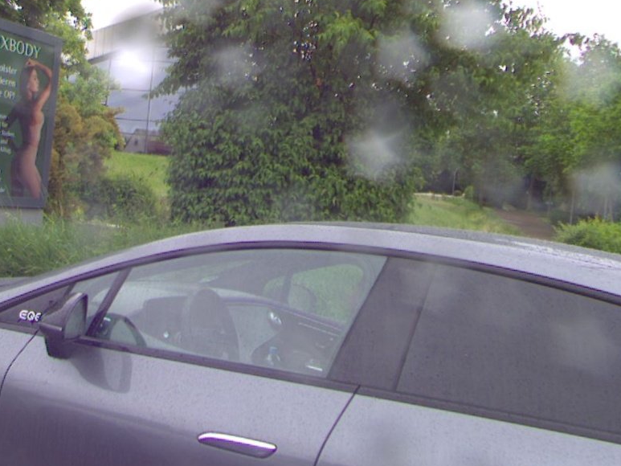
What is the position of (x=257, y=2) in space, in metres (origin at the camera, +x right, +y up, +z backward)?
(-0.44, 1.82, -6.44)

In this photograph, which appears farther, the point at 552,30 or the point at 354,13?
the point at 552,30

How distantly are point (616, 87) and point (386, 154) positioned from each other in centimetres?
4009

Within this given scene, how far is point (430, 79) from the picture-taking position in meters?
7.55

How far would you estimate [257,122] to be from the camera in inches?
290

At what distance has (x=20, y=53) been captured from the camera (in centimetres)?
815

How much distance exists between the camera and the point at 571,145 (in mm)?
52438

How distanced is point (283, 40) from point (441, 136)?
5.87ft

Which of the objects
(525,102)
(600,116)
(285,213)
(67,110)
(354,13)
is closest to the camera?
(354,13)

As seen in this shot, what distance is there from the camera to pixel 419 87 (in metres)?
8.02

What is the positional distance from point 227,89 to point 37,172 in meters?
2.65

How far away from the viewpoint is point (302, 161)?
7.27 meters

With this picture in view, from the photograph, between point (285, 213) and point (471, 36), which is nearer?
point (285, 213)

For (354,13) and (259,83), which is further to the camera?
(259,83)

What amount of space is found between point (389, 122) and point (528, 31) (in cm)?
146

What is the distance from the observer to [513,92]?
776 centimetres

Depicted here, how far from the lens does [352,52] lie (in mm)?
7225

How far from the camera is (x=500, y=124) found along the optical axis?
26.3ft

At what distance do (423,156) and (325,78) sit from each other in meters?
1.27

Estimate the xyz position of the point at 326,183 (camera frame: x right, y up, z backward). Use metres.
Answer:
(0.13, 0.45, -7.49)

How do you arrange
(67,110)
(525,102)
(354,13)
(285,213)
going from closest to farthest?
(354,13), (285,213), (525,102), (67,110)

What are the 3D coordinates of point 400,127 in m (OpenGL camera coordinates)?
(0.89, 1.05, -8.40)

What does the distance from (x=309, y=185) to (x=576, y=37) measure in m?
2.70
